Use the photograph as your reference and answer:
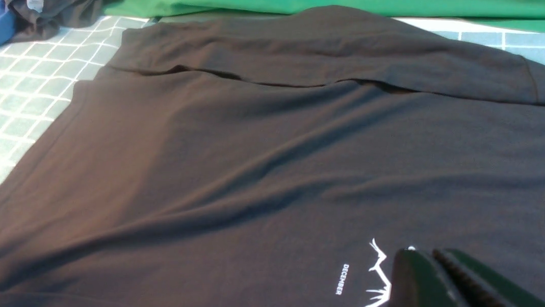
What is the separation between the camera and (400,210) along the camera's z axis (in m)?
0.422

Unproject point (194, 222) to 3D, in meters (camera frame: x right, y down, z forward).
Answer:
(-0.077, 0.068, 0.450)

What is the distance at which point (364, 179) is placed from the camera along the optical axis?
449 mm

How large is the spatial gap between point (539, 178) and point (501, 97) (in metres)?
0.105

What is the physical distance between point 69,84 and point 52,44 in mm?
155

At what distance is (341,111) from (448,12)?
0.720 feet

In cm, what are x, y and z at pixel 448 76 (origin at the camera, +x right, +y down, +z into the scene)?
(19.1, -8.3, 51.0)

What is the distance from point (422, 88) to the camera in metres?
0.509

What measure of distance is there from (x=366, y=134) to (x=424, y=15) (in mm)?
228

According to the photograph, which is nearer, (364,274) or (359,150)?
(364,274)

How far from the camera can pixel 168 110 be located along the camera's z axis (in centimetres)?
58.2

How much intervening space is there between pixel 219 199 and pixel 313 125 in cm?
13.1

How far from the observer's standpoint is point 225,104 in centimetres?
55.3

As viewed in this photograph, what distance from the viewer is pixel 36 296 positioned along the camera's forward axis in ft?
1.428

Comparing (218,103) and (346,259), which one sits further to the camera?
(218,103)

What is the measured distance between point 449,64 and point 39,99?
1.903 feet

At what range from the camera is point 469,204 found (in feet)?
1.354

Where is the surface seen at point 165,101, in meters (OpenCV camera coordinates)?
(-0.139, -0.068, 0.603)

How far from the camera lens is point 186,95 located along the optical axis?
1.946 feet

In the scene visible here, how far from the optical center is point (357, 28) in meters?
0.594

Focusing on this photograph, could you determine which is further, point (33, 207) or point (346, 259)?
point (33, 207)
